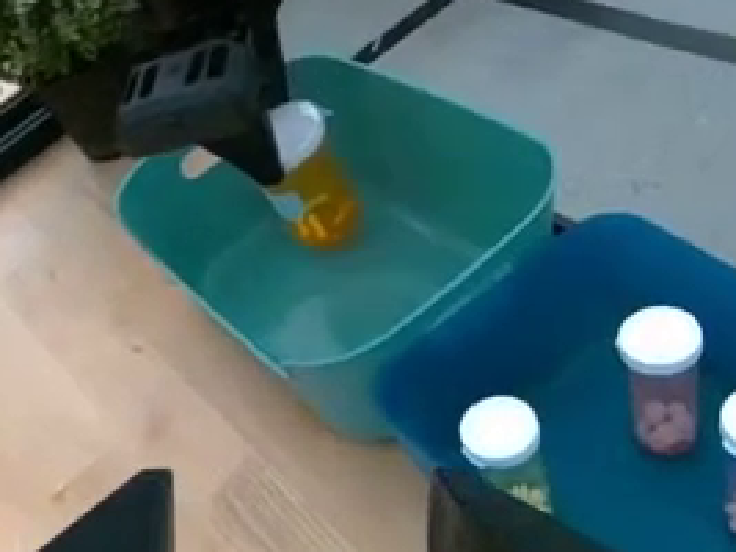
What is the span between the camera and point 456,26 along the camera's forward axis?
2.242 meters

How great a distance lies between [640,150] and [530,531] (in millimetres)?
1745

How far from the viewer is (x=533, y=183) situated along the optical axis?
0.402m

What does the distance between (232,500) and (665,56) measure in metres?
1.739

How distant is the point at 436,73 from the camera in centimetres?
212.2

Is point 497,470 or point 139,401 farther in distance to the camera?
point 139,401

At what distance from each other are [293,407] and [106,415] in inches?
4.23

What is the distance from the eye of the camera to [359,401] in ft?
1.187

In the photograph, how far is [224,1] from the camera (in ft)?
1.209

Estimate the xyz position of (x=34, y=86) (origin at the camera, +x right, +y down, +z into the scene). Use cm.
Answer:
(-21.8, -12.4, 56.3)

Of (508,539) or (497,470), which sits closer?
(508,539)

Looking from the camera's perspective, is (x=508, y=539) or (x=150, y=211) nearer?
(x=508, y=539)

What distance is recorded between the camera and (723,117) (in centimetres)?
175.7

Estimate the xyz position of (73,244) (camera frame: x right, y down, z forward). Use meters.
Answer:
(-0.198, -0.022, 0.576)

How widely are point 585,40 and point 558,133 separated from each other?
12.35 inches

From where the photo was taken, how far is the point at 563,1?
85.85 inches

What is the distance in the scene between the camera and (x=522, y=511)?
0.094m

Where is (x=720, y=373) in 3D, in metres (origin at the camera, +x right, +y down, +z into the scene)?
(0.132, 0.039, 0.366)

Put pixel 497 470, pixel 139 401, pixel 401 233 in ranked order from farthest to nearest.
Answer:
pixel 401 233 > pixel 139 401 > pixel 497 470

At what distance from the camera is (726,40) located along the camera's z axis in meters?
1.910

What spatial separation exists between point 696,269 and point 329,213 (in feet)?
0.626

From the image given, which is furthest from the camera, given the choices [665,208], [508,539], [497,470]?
[665,208]

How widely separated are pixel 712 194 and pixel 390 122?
1.281 metres
